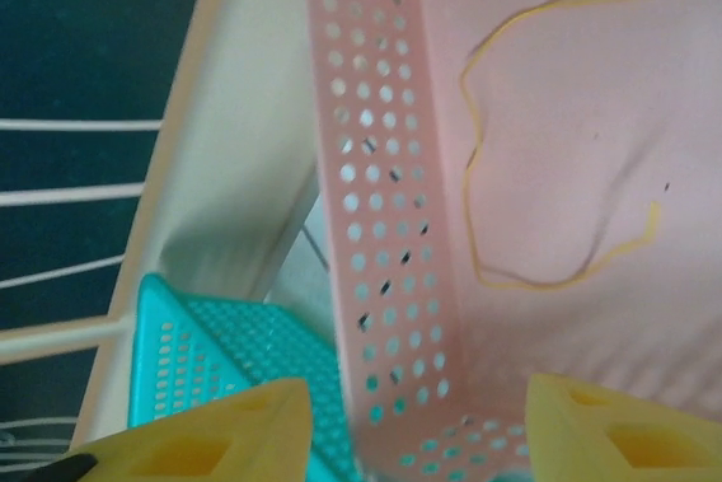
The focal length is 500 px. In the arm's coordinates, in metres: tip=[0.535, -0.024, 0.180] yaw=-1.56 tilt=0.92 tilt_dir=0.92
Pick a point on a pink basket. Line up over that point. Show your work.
Pink basket: at (695, 324)
Going straight down, the gripper lands at: (697, 308)
Offset right in the image ≈ -0.001 m
Offset up in the image ≈ -0.007 m
Image right, in the arm's axes = (cos(yaw), sin(yaw)) = (cos(-1.56), sin(-1.56)) = (0.011, -1.000)
Image up, in the arm's axes = (-sin(yaw), cos(yaw)) = (1.000, 0.011)
Move = offset right · image right + offset up · image up = -0.001 · (0.011, -1.000) + (-0.007) · (1.000, 0.011) = (-0.007, 0.001) m
Goal = tip + move = (0.535, -0.024) + (-0.007, 0.001) = (0.528, -0.023) m
Distance to move = √((-0.007)² + 0.001²) = 0.007 m
Lined up already (within 0.02 m)? 0.007 < 0.02, so yes
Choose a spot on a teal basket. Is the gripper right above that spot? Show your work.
Teal basket: at (221, 344)
Going straight down, the gripper lands at: (697, 308)
Offset right in the image ≈ -0.227 m
Offset up in the image ≈ -0.030 m
Image right, in the arm's axes = (cos(yaw), sin(yaw)) = (cos(-1.56), sin(-1.56)) = (0.011, -1.000)
Image up, in the arm's axes = (-sin(yaw), cos(yaw)) = (1.000, 0.011)
Move = offset right · image right + offset up · image up = -0.227 · (0.011, -1.000) + (-0.030) · (1.000, 0.011) = (-0.032, 0.227) m
Goal = tip + move = (0.535, -0.024) + (-0.032, 0.227) = (0.503, 0.203) m
Distance to move = √((-0.032)² + 0.227²) = 0.229 m
Lined up (within 0.02 m)? 0.229 ≥ 0.02, so no
